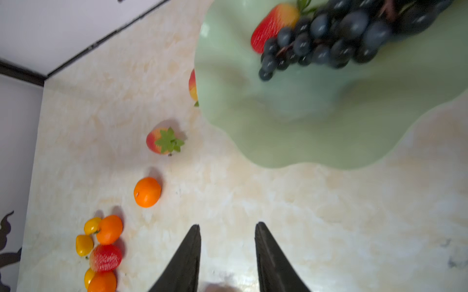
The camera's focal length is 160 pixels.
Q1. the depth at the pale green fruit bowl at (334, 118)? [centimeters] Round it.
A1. ~17 cm

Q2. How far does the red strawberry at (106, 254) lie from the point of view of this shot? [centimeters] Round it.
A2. ~27 cm

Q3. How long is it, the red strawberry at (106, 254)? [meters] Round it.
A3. ~0.05 m

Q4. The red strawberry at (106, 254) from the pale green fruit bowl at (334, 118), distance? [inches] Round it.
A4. ~15 in

